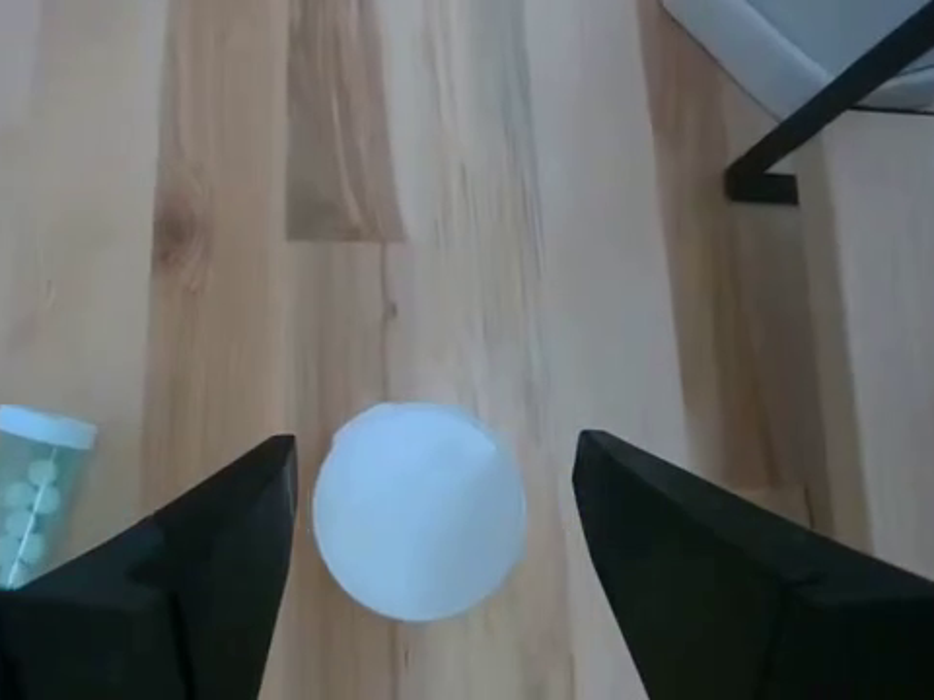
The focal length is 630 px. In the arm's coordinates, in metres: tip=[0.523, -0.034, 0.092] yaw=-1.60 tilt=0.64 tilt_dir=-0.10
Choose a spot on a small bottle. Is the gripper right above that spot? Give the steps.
Small bottle: pixel (45, 440)
Where the gripper would land: (425, 471)
Offset right in the image ≈ -0.099 m
Offset up in the image ≈ 0.011 m
Image right, in the arm's axes = (cos(yaw), sin(yaw)) = (cos(-1.60), sin(-1.60)) = (-0.029, -1.000)
Image up, in the arm's axes = (-sin(yaw), cos(yaw)) = (1.000, -0.029)
Move = offset right * image right + offset up * image up = -0.099 * (-0.029, -1.000) + 0.011 * (1.000, -0.029) = (0.014, 0.099) m
New position = tip + move = (0.523, -0.034) + (0.014, 0.099) = (0.537, 0.065) m
Distance to move = sqrt(0.014^2 + 0.099^2) = 0.100 m
Lined up (within 0.02 m)? 0.100 >= 0.02, so no
